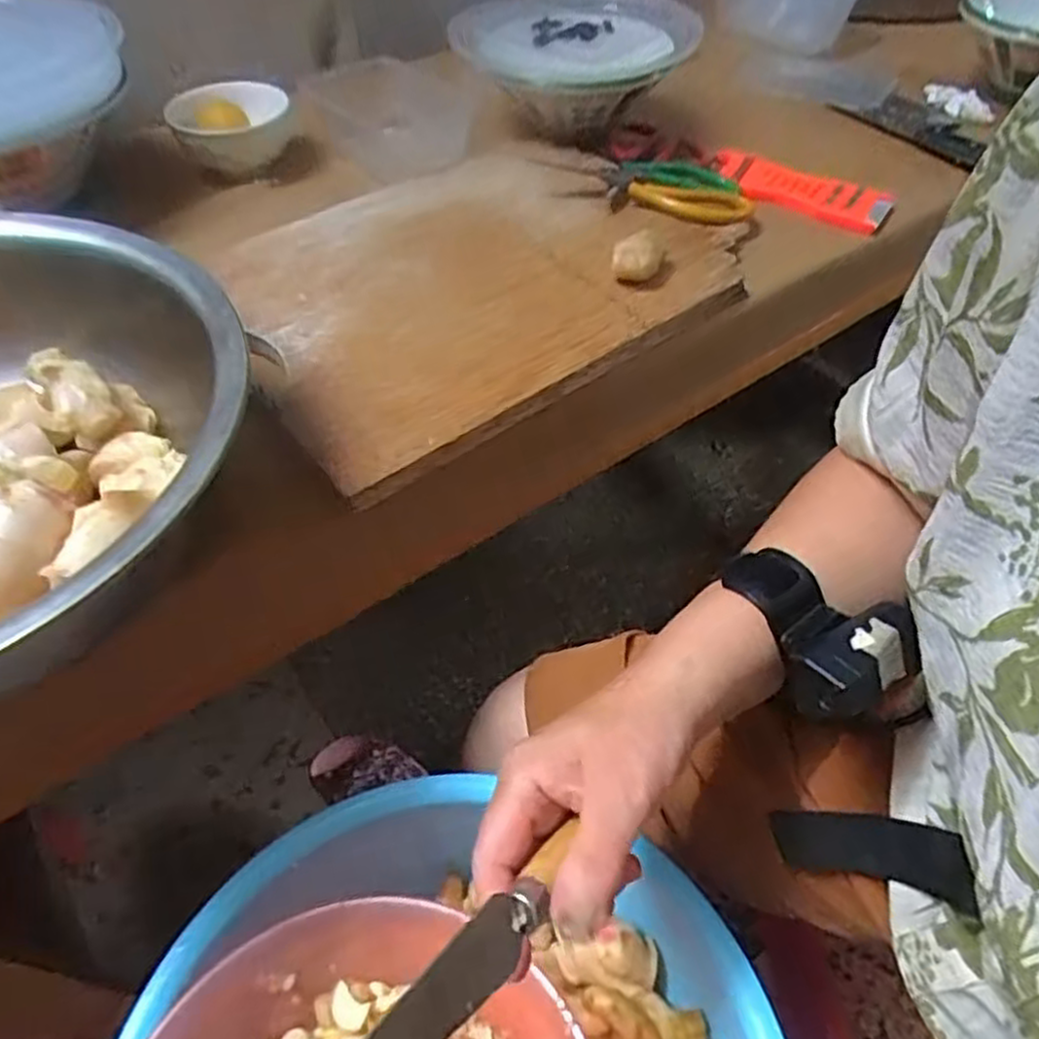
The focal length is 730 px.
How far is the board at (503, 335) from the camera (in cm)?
58.1
